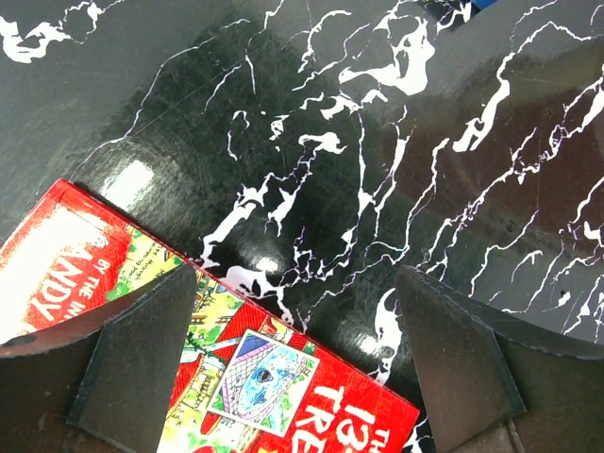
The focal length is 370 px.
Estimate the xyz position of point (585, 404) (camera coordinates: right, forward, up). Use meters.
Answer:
(0.043, 0.055, -0.026)

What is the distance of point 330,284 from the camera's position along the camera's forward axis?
186 millimetres

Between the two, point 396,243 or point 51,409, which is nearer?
point 51,409

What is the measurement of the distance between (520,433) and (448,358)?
0.031 m

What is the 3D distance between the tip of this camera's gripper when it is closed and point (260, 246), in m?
0.034

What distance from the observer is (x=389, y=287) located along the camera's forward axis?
7.68 inches

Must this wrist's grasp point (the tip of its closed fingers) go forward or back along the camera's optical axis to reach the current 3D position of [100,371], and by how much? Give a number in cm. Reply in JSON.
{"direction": "back", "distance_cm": 7.1}

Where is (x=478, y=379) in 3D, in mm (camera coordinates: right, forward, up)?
(41, 85, -35)

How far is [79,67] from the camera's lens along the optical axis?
15.0 cm

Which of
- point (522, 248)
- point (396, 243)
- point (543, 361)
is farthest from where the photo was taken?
point (522, 248)

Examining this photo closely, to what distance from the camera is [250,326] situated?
0.160 m

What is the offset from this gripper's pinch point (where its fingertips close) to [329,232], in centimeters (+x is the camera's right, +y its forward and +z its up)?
(1.5, 3.5, 1.8)

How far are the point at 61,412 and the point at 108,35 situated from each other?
0.486 feet

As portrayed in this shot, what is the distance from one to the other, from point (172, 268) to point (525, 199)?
19.9 cm

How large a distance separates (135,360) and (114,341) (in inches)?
0.54

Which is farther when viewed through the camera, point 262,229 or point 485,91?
point 485,91

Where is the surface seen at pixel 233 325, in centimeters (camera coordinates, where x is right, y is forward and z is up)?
(-3.0, 15.8, -4.1)

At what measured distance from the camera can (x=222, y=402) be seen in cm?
15.7

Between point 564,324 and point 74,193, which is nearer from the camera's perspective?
point 74,193

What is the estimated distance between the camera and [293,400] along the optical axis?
0.547 feet

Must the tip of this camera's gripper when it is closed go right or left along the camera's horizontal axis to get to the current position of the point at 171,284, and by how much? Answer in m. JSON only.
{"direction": "left", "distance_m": 0.042}

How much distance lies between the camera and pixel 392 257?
19.4 cm

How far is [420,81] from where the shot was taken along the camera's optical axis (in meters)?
0.192

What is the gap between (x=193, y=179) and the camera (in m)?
0.165

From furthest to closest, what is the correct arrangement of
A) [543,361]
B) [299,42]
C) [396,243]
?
[396,243], [299,42], [543,361]

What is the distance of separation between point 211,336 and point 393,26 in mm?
174

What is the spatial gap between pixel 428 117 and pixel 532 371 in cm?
15.7
